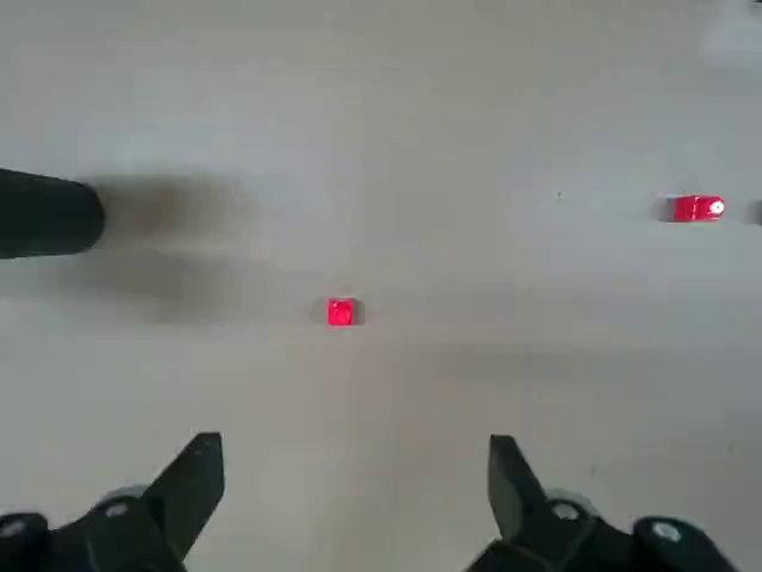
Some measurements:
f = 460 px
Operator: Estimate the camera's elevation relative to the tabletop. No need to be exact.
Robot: Around 621mm.
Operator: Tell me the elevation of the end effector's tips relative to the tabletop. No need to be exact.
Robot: Around 472mm.
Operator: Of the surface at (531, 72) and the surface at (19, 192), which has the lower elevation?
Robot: The surface at (531, 72).
